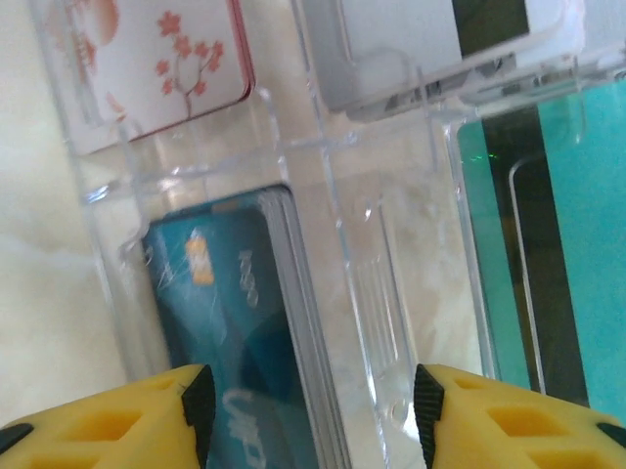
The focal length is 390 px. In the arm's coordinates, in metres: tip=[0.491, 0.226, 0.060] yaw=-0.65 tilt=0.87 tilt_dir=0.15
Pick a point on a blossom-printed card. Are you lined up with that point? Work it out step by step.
Blossom-printed card: pixel (161, 63)
Spot straight below the gripper: (226, 357)
Error right in the image ~ -0.035 m
Error up in the image ~ 0.075 m
Image right, in the arm's axes = (cos(yaw), sin(yaw)) = (cos(-0.65), sin(-0.65)) = (0.796, -0.605)
Image up, in the arm's axes = (-sin(yaw), cos(yaw)) = (0.605, 0.796)
Move = error right * image right + error up * image up = -0.035 * (0.796, -0.605) + 0.075 * (0.605, 0.796) = (0.018, 0.081) m
New position = tip + move = (0.491, 0.226) + (0.018, 0.081) = (0.509, 0.307) m
Length of the move = sqrt(0.018**2 + 0.081**2) = 0.083 m
Lined up (within 0.02 m)? 0.083 >= 0.02, so no
